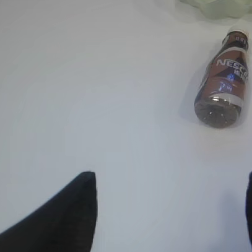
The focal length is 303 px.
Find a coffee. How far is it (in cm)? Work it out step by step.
Location: (223, 79)
Edges: (205, 72), (246, 86)
Apparent span = sqrt((246 - 205)^2 + (86 - 72)^2) = 43 px
Physical span ≈ 5.4 cm
Distance = focal length * physical span / apparent span = 303 * 5.4 / 43 = 38.1 cm
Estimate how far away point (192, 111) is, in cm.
41.5
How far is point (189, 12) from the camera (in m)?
0.547
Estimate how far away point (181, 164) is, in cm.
36.9
